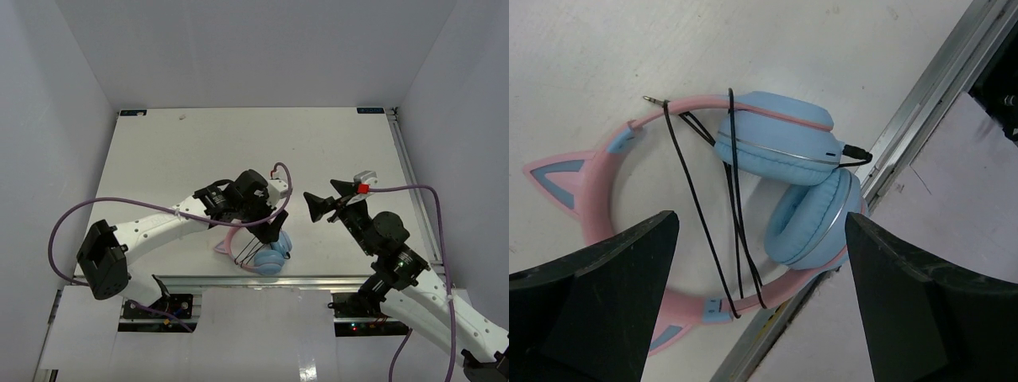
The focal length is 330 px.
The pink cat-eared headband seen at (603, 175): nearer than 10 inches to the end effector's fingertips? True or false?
true
